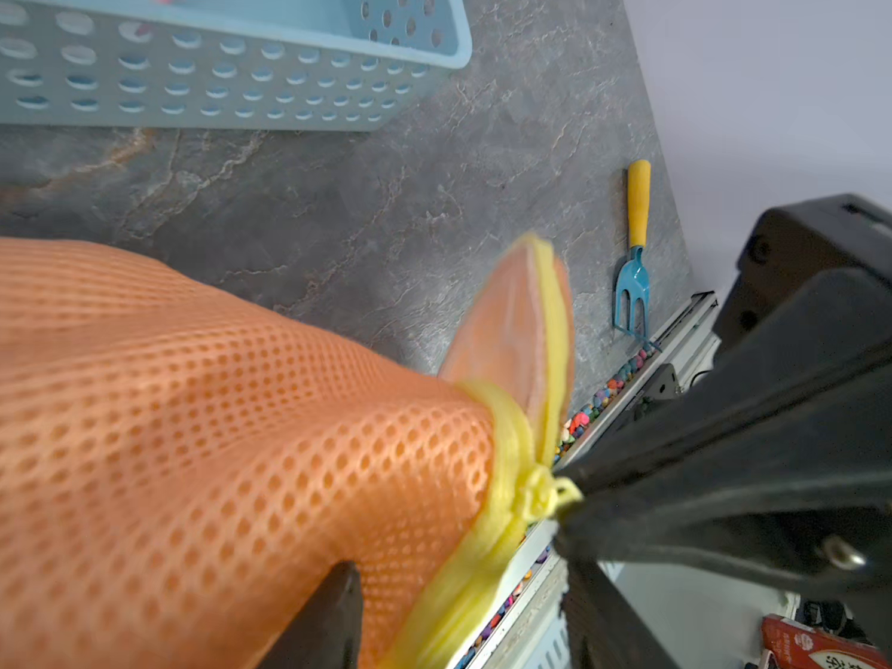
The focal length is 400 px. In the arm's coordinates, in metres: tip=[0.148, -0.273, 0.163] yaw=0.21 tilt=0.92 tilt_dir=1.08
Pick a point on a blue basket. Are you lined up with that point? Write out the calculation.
Blue basket: pixel (137, 63)
Where the gripper would land if lowered vertically: (459, 582)
Error right in the picture ≈ -0.075 m
Error up in the picture ≈ 0.154 m
Picture right, in the arm's axes = (cos(yaw), sin(yaw)) = (cos(0.21), sin(0.21)) = (0.978, 0.208)
Picture up, in the arm's axes = (-sin(yaw), cos(yaw)) = (-0.208, 0.978)
Move = error right × picture right + error up × picture up = -0.075 × (0.978, 0.208) + 0.154 × (-0.208, 0.978) = (-0.105, 0.135) m
Target = tip + move = (0.148, -0.273) + (-0.105, 0.135) = (0.043, -0.138) m
Distance to move = √((-0.105)² + 0.135²) = 0.171 m
Lined up (within 0.02 m)? 0.171 ≥ 0.02, so no
